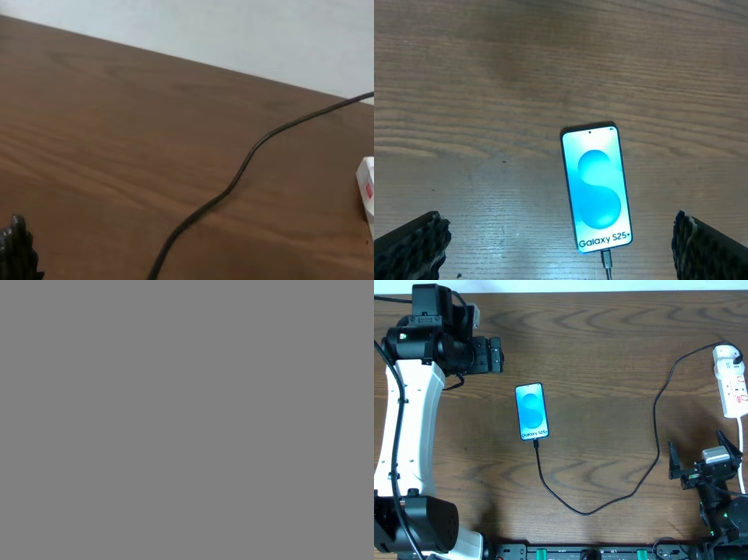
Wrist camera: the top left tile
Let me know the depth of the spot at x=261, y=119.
48.7 cm.
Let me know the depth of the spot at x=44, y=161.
37.0 cm.
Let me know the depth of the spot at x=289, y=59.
58.2 cm.
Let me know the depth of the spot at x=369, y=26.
52.9 cm.
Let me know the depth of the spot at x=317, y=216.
34.9 cm.
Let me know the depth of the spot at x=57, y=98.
47.1 cm.
